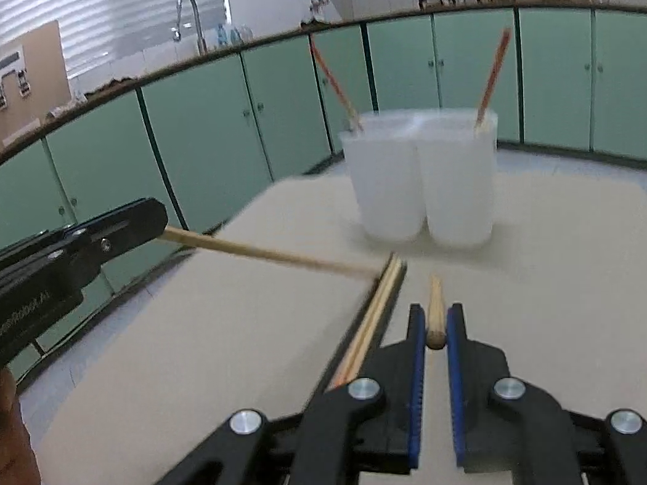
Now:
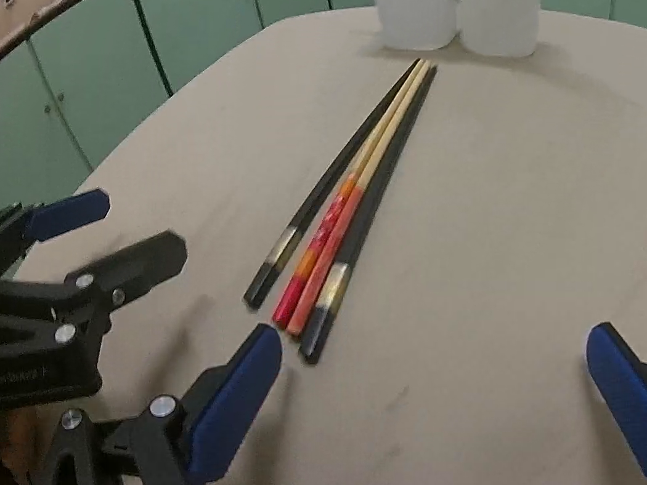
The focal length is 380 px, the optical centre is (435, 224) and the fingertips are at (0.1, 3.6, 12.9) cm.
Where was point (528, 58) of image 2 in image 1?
[486, 246]
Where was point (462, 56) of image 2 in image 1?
[429, 248]
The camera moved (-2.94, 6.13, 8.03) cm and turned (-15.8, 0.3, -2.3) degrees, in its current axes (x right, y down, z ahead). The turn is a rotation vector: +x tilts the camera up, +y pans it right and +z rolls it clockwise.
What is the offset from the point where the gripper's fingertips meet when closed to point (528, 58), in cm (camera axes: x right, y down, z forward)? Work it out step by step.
Same point in image 1: (486, 246)
Lens distortion: too large to triangulate
Estimated depth ~ 29.3 cm
Right of the camera ~ 7.9 cm
Down from the camera ~ -14.0 cm
Offset = (right, down, depth) - fingertips = (7.9, -14.0, 29.3) - (0.1, 3.6, 12.9) = (7.8, -17.6, 16.4) cm
Between the fingers? no
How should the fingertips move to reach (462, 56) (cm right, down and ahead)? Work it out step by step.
Same point in image 1: (429, 248)
Lens distortion: too large to triangulate
Estimated depth ~ 30.0 cm
Right of the camera ~ 2.3 cm
Down from the camera ~ -14.2 cm
Offset = (right, down, depth) - fingertips = (2.3, -14.2, 30.0) - (0.1, 3.6, 12.9) = (2.2, -17.8, 17.1) cm
Between the fingers? no
